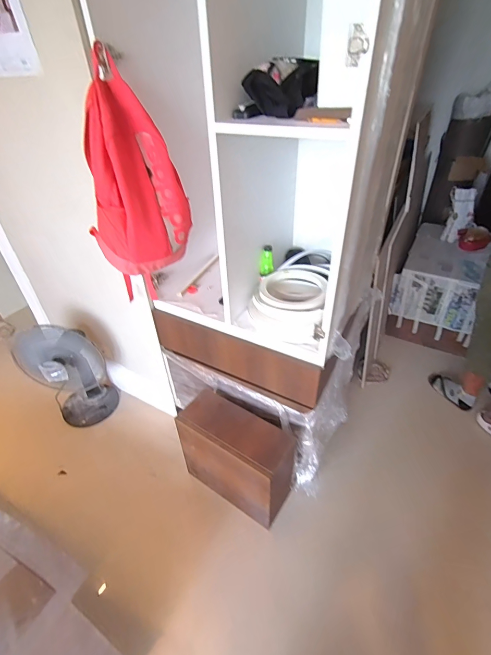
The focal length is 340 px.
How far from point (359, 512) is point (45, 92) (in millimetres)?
1781

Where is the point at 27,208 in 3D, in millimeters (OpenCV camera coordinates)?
(-902, -490, 1387)

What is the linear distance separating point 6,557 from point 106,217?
1.048 metres

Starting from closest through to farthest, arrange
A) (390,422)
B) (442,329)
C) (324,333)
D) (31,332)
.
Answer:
(324,333) → (31,332) → (390,422) → (442,329)

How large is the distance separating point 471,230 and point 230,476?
78.96 inches

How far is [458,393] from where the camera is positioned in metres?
1.710

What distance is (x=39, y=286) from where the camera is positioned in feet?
5.534

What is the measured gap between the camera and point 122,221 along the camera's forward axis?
0.932 meters

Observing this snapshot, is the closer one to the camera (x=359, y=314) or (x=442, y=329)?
(x=359, y=314)

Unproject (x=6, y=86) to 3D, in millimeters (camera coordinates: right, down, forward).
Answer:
(-729, -733, 1023)

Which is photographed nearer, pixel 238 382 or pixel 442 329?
pixel 238 382

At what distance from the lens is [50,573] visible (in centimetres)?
95.1

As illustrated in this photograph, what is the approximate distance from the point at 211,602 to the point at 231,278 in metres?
1.098

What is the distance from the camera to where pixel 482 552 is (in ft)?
3.939

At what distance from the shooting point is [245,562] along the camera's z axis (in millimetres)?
1236

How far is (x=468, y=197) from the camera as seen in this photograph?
2.002 m

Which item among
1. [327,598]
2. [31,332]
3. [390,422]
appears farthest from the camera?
[390,422]

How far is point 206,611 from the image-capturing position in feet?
3.685

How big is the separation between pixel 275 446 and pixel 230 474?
0.799 feet

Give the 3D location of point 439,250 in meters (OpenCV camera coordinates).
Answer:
(1.201, -0.477, 2.081)

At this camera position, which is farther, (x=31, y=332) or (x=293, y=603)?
(x=31, y=332)

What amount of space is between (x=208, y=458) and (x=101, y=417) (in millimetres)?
817

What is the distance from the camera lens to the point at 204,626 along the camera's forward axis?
1.093 m
